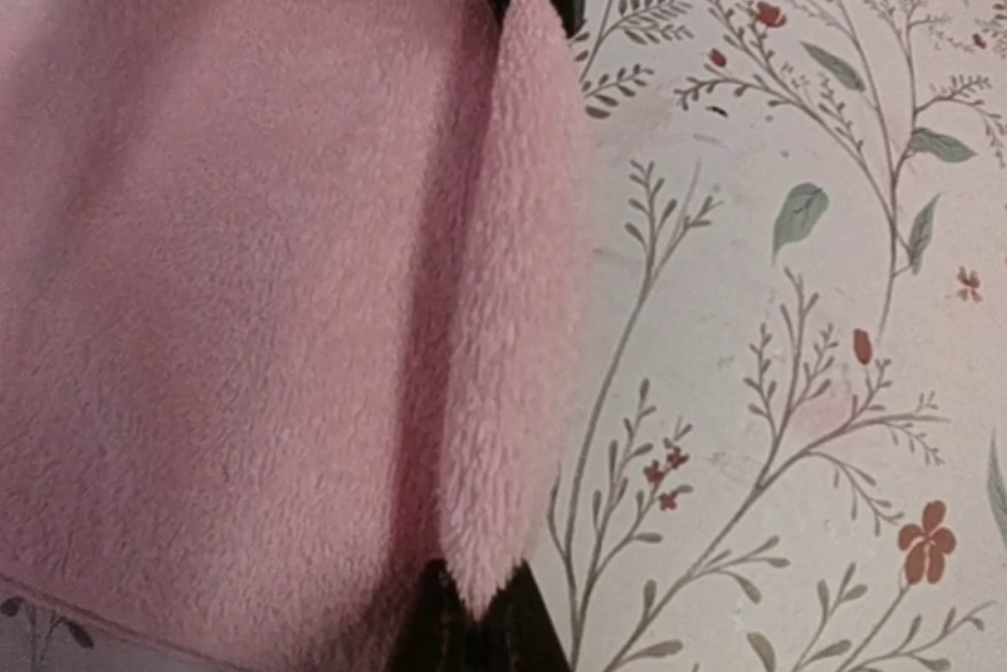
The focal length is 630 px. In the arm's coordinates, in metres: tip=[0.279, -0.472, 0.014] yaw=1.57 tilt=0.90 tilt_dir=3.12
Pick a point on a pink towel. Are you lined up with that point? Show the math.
Pink towel: at (237, 261)
Going straight down, the gripper lands at: (476, 581)
Offset right in the picture ≈ -0.045 m
Offset up in the picture ≈ 0.055 m
Picture right, in the arm's axes = (cos(yaw), sin(yaw)) = (cos(1.57), sin(1.57)) = (0.001, 1.000)
Picture up, in the arm's axes = (-sin(yaw), cos(yaw)) = (-1.000, 0.001)
Move = offset right * picture right + offset up * picture up = -0.045 * (0.001, 1.000) + 0.055 * (-1.000, 0.001) = (-0.055, -0.045) m
New position = tip + move = (0.279, -0.472) + (-0.055, -0.045) = (0.224, -0.517) m
Distance to move = sqrt((-0.055)^2 + (-0.045)^2) = 0.071 m
Lined up (within 0.02 m)? 0.071 >= 0.02, so no
